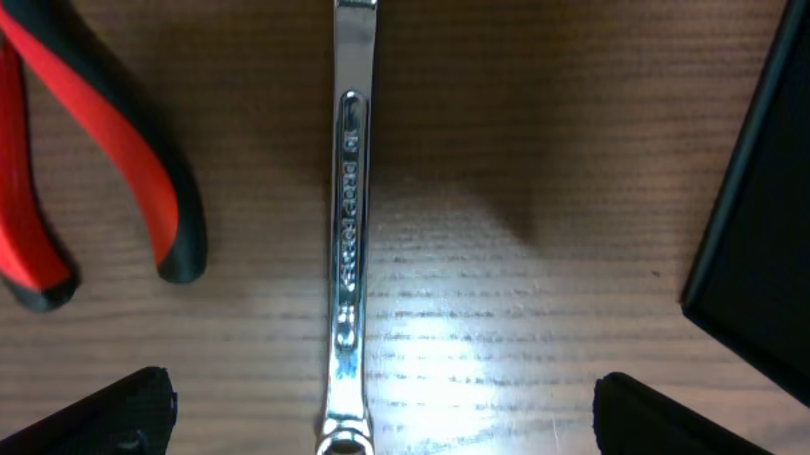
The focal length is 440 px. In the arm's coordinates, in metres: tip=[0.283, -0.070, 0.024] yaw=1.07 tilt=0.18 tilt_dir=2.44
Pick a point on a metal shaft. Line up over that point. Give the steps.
Metal shaft: pixel (346, 446)
Where the gripper would land: (378, 320)
Error right in the image ≈ -0.010 m
Error up in the image ≈ -0.041 m
Image right, in the arm's axes = (cos(yaw), sin(yaw)) = (cos(1.07), sin(1.07)) = (0.480, 0.877)
Image up, in the arm's axes = (-sin(yaw), cos(yaw)) = (-0.877, 0.480)
Move = error right * image right + error up * image up = -0.010 * (0.480, 0.877) + (-0.041) * (-0.877, 0.480) = (0.031, -0.028) m
Target = tip + move = (0.283, -0.070) + (0.031, -0.028) = (0.314, -0.098) m
Length of the move = sqrt(0.031^2 + (-0.028)^2) = 0.042 m
Lined up already (within 0.02 m)? 0.042 >= 0.02, so no
